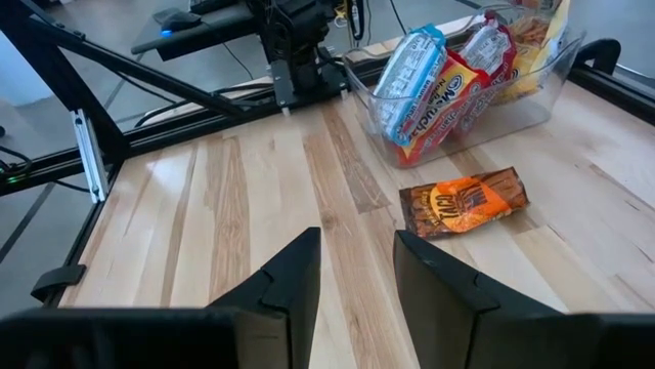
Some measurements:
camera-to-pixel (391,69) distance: 40 centimeters
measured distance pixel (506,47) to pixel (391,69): 13 centimeters
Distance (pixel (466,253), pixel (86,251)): 47 centimeters
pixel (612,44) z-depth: 47 centimeters
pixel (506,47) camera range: 37 centimeters
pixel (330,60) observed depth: 59 centimeters
